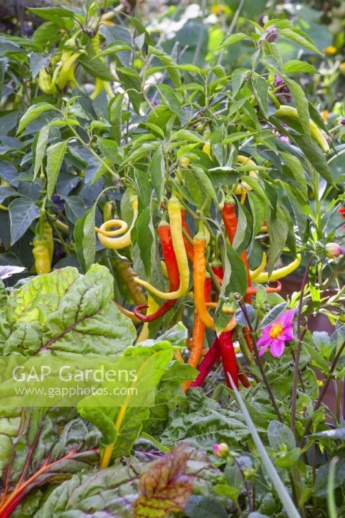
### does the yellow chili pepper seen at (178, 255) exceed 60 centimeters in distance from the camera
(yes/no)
Yes.

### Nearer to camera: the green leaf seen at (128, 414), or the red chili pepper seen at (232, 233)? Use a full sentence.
Comparing the green leaf seen at (128, 414) and the red chili pepper seen at (232, 233), the smaller distance from the camera belongs to the green leaf.

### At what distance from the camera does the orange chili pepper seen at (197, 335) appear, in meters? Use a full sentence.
Along the camera's viewing axis, the orange chili pepper seen at (197, 335) is 1.235 meters out.

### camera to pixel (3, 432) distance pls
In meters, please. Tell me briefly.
Pixel (3, 432) lies at roughly 1.042 meters from the camera.

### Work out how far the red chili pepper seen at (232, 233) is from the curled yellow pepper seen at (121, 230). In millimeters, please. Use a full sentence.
The red chili pepper seen at (232, 233) and the curled yellow pepper seen at (121, 230) sit about 146 millimeters from each other.

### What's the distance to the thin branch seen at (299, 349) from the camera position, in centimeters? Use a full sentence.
Measured from the camera, the thin branch seen at (299, 349) is 104.2 centimeters away.

